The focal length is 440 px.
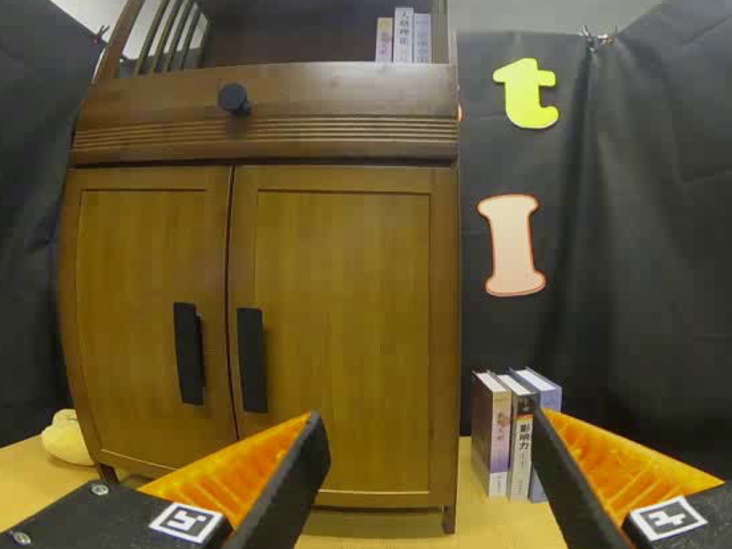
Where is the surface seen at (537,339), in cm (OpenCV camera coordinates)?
(49.4, 22.8, 117.0)

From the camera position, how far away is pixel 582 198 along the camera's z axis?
1118 millimetres

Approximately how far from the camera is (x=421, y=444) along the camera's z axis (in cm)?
50.8

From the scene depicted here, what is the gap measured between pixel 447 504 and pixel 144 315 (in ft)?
1.630

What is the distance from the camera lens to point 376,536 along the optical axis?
55.1 cm

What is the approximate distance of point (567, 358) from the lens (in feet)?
3.661

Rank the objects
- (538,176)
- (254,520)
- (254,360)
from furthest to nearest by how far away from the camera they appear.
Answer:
(538,176), (254,360), (254,520)

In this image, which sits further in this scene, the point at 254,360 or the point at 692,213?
the point at 692,213

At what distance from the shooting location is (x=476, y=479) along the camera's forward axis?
0.722 meters

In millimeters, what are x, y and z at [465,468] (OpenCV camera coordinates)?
(182, 451, 767)

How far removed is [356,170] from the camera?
1.620 ft

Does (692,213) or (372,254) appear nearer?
(372,254)

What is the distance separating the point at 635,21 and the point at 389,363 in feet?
4.025

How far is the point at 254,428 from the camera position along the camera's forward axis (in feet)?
1.674

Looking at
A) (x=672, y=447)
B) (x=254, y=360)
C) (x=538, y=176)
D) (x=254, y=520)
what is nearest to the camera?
(x=254, y=520)

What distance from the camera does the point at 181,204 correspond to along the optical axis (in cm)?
50.5

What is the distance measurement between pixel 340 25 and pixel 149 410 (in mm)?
913

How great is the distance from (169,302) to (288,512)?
46.0 cm

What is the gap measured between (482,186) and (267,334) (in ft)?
2.887

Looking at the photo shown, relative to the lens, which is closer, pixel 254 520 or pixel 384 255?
pixel 254 520

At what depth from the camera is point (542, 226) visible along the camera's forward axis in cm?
114.8

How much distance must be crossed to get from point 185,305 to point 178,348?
6.1 cm

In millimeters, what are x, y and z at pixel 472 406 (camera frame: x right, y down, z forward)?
(192, 288, 760)
